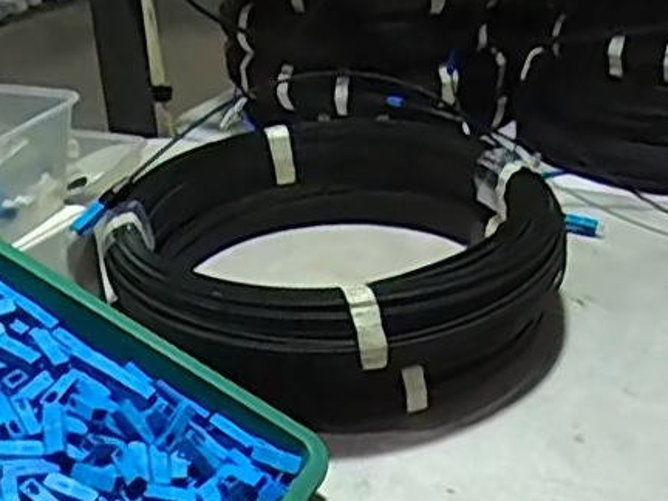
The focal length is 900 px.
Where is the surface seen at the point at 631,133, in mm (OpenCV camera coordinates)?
(250, -98, 754)

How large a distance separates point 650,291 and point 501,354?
0.16m

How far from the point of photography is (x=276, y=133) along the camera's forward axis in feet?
2.29

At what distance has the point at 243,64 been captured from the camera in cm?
88.3

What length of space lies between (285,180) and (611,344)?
282mm

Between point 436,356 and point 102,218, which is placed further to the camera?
point 102,218

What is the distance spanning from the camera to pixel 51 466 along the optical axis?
1.370 feet

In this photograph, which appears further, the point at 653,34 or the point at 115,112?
the point at 115,112

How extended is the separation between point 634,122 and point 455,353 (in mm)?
352

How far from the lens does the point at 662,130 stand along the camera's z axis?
0.74m

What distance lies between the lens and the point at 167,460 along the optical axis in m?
0.44

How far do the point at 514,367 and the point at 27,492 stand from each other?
279mm

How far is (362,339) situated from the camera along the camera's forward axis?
1.542 ft

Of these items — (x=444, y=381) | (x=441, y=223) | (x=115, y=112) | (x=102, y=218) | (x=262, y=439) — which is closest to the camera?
(x=262, y=439)

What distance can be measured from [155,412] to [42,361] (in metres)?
0.06

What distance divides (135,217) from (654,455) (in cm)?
34.1

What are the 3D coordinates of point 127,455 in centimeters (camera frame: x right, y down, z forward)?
(-9.9, 9.9, 43.4)

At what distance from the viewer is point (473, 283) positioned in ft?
1.63

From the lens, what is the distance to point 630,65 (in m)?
0.75

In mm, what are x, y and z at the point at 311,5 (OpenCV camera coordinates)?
(-20, -215, 793)

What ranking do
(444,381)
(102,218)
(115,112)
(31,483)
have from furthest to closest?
1. (115,112)
2. (102,218)
3. (444,381)
4. (31,483)

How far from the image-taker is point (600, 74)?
767mm
